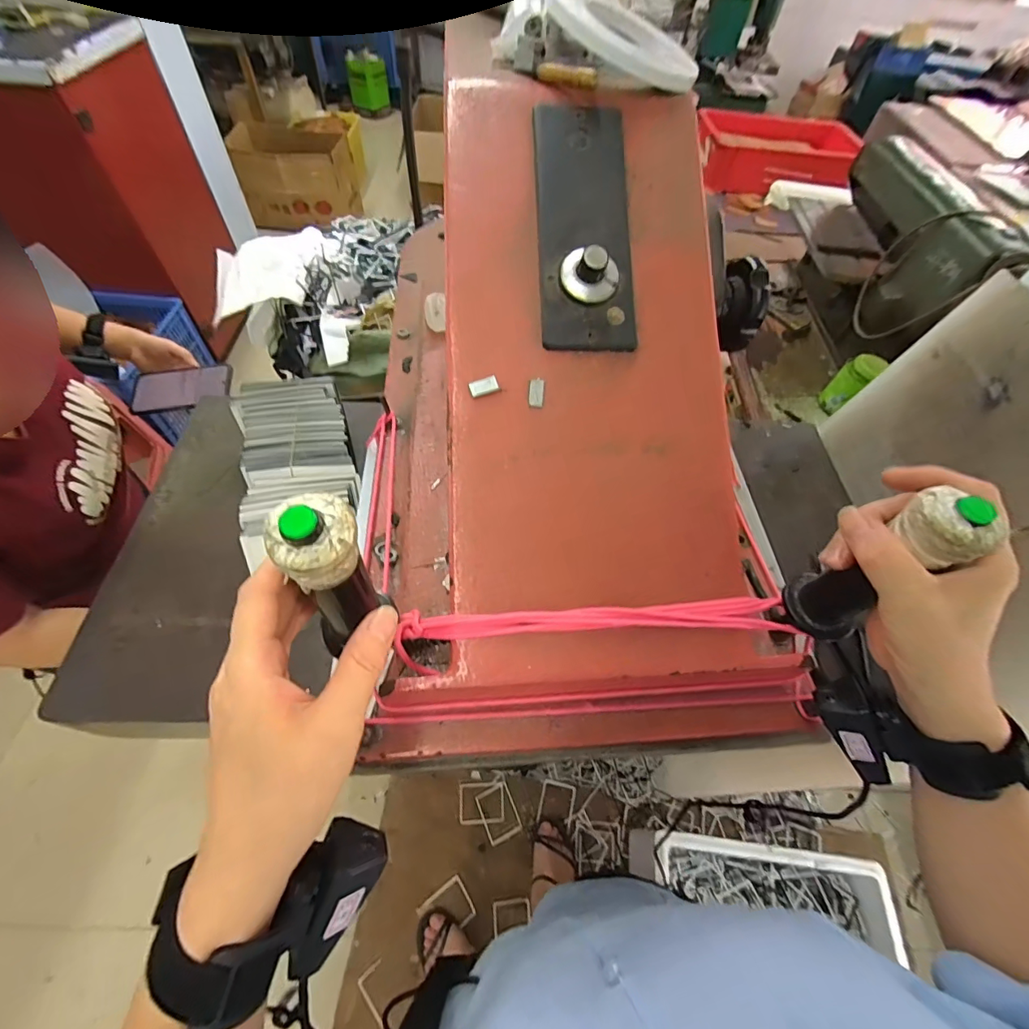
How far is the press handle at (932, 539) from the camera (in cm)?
28.3
